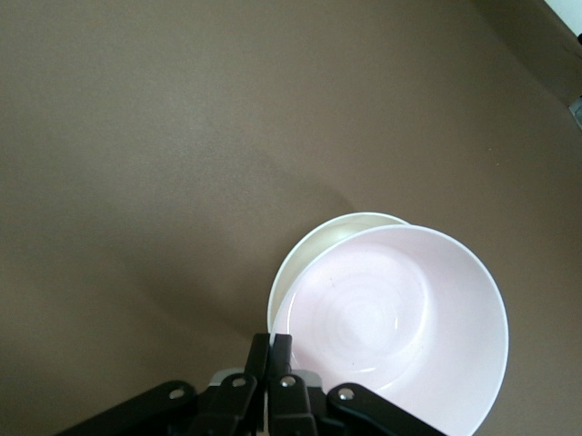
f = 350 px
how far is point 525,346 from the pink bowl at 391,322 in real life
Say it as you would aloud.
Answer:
Seventeen centimetres
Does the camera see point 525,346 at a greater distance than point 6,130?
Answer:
Yes
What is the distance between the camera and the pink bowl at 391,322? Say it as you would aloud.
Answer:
Twenty-one centimetres
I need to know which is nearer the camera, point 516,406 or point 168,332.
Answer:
Point 168,332
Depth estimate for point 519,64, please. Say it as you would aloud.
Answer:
Twenty-eight centimetres
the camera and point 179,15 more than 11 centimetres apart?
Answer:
Yes
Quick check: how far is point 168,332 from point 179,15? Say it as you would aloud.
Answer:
Twenty centimetres
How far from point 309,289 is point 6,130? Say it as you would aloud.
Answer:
Twenty centimetres
